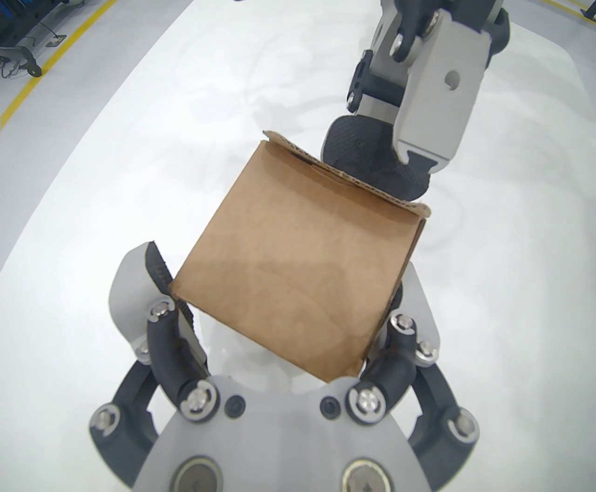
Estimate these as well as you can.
What's the straight distance from point (237, 85) over to point (422, 339), in centimeters?

27.3 centimeters

Work out how much farther point (246, 185) lies from the camera than point (391, 352) does. I need it in centimeters.

2.7 centimeters

How much distance separates the camera from point (237, 85), in centimeters?

22.9 centimeters

Depth estimate for point (402, 297), please. I need it in centimeters.

9.1 centimeters

I want the depth gap: how far behind point (205, 257) is point (255, 36), in centimeters?

16.4 centimeters

How far away from the viewer does point (422, 339) sit, in centimeters?

8.0 centimeters

How distant is point (205, 257) from point (391, 352), in centimeters?

7.7 centimeters

